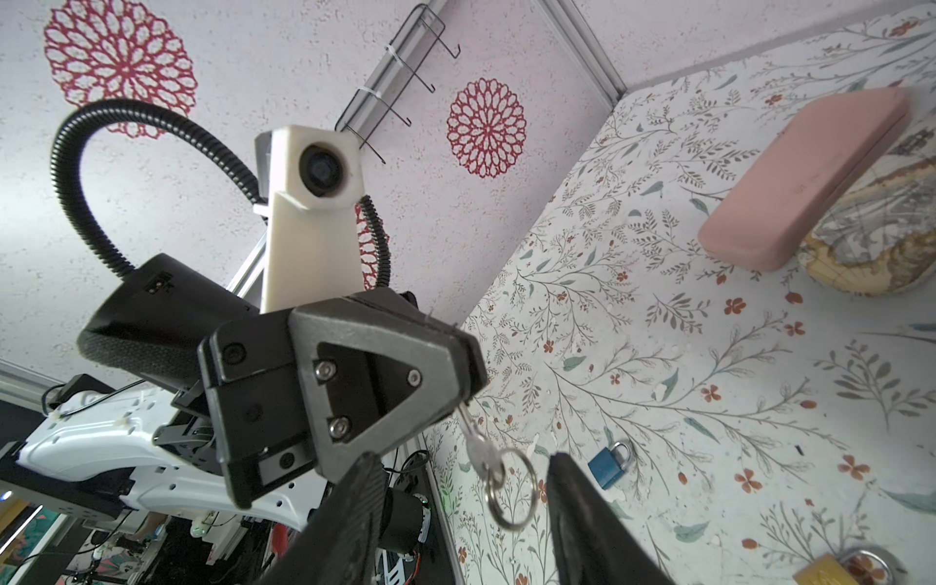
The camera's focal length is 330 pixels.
<question>Check the distance from my fingertips to the blue padlock. Measure in centimetres. Tell me briefly.</question>
<answer>26.4 cm in a straight line.</answer>
